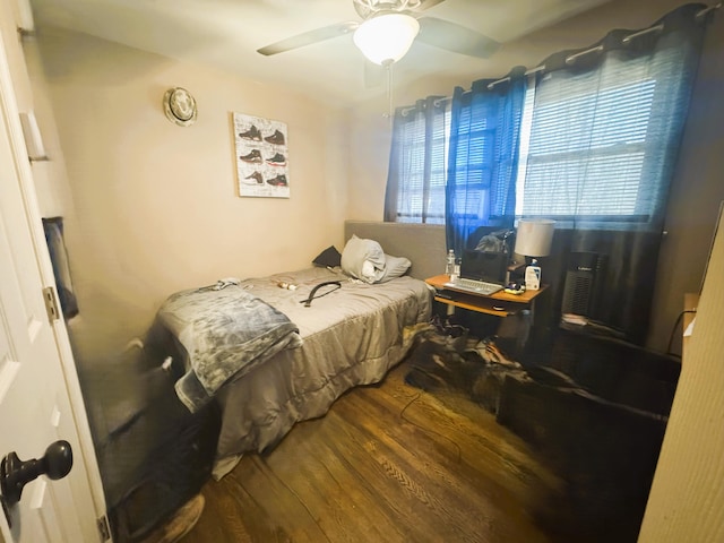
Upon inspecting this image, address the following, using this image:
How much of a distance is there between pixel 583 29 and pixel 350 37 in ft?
4.92

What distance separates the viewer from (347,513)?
4.01 ft

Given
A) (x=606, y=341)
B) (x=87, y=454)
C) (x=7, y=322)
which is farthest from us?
(x=606, y=341)

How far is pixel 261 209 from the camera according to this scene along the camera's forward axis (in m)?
2.81

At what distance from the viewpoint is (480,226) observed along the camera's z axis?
232 centimetres

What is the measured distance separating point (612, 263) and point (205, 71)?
3.34 meters

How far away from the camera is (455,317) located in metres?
2.48

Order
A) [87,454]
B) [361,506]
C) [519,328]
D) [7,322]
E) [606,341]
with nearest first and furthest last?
[7,322], [87,454], [361,506], [606,341], [519,328]

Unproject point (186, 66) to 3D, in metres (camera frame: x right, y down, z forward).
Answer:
(-1.40, -1.63, 2.24)

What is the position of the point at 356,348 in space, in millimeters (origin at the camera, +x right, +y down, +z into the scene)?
(-35, 539, 1953)

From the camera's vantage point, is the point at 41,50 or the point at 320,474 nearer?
the point at 320,474

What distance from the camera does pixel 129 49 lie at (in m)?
2.00

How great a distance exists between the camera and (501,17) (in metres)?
1.75

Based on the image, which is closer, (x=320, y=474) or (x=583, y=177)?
(x=320, y=474)

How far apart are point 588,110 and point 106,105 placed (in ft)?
10.5

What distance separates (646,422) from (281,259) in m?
2.89

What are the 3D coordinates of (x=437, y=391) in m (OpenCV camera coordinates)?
(0.53, 0.85, 1.98)

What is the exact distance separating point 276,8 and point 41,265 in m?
1.81

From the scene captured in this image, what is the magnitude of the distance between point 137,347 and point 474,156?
9.63ft

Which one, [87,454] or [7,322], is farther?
[87,454]

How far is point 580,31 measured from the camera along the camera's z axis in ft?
5.91

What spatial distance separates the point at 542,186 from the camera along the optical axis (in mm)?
2010

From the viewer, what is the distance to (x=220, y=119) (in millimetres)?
2457
